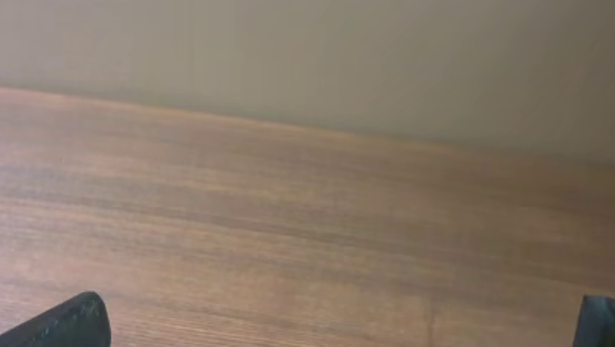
Query: What is the distance between the camera and the spot at [550, 191]? Answer in a sentence.
Result: The estimated depth of the spot at [550, 191] from the camera is 0.540 m.
Query: Which of the spot at [554, 40] and the spot at [477, 279] is the camera farther from? Answer in a sentence.
Result: In this photo, of the spot at [554, 40] and the spot at [477, 279], the more distant one is the spot at [554, 40].
Query: What's the camera's distance to the spot at [602, 37]? Answer in a sentence.
Result: From the lens, the spot at [602, 37] is about 0.552 m away.
Query: Of the spot at [585, 206] and the spot at [114, 277], which sits deeper in the scene? Answer in a sentence.
Result: Of the spot at [585, 206] and the spot at [114, 277], the one sitting further away is the spot at [585, 206].
Query: please estimate depth for the spot at [93, 14]
Answer in a sentence.
Result: The distance between the lens and the spot at [93, 14] is 0.620 m.
Query: For the log: distance between the spot at [602, 37] and the spot at [585, 206]? Answer in a sentence.
Result: The vector from the spot at [602, 37] to the spot at [585, 206] has a length of 0.209 m.
